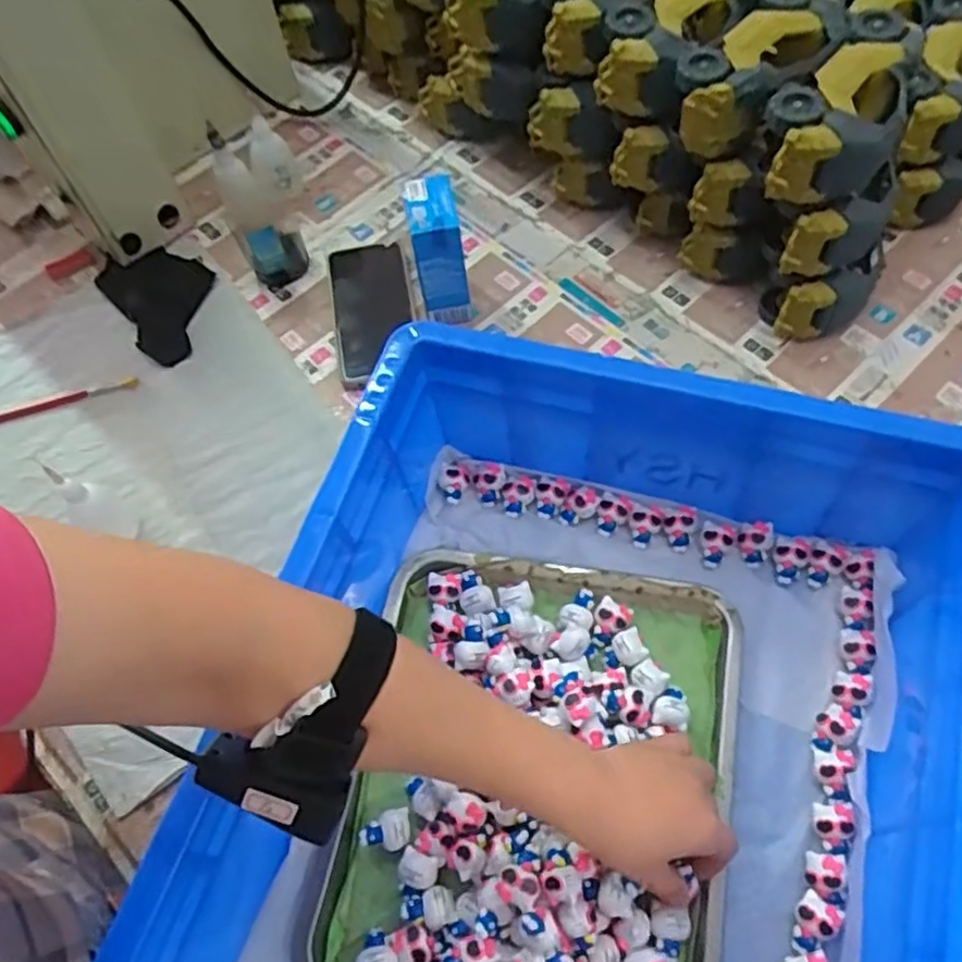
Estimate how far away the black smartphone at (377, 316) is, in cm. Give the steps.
Edge pixels: (344, 249), (362, 387)
True span across the view ≈ 13.2 cm
Span in pixels = √((362 - 344)² + (387 - 249)²) = 139 px
Focal length ≈ 720 px
Distance = focal length × true span / span in pixels = 720 × 13.2 / 139 = 68.4 cm
